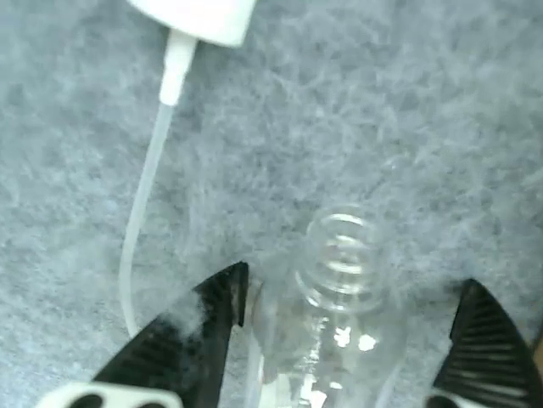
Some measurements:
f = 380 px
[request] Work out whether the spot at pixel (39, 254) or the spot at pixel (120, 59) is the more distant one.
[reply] spot at pixel (39, 254)
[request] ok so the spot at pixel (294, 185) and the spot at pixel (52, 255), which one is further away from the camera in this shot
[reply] spot at pixel (52, 255)
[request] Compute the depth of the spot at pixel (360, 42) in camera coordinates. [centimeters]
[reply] 8.5
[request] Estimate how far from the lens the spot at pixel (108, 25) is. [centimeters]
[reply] 8.9
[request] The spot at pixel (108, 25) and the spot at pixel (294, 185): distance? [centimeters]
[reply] 5.9
